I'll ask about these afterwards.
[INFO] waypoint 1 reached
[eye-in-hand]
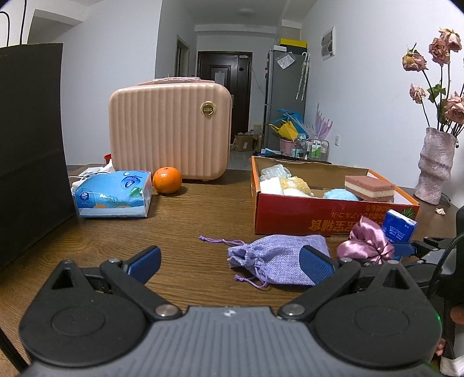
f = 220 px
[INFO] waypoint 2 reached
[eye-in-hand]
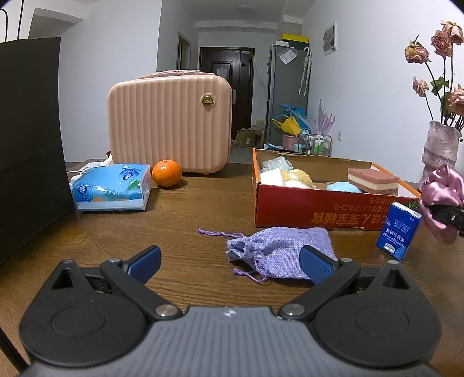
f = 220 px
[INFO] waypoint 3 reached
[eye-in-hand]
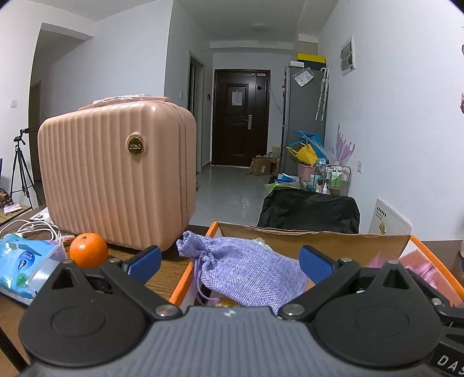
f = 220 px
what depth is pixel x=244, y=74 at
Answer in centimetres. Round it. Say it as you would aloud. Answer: four hundred seven centimetres
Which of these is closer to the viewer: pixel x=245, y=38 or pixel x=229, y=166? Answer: pixel x=245, y=38
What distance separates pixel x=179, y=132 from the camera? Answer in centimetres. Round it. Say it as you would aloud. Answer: thirty centimetres
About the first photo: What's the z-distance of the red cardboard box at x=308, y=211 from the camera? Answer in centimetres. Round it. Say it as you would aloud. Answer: thirty-one centimetres
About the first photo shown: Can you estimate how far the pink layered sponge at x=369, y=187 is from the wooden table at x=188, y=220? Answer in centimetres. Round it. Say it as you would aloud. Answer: thirty-four centimetres
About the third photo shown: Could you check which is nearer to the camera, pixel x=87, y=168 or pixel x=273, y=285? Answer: pixel x=273, y=285
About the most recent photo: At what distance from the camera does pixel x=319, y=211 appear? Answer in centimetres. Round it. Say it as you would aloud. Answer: one hundred two centimetres
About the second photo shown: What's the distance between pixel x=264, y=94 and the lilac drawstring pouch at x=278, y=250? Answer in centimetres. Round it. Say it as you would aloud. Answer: four hundred seventy-two centimetres
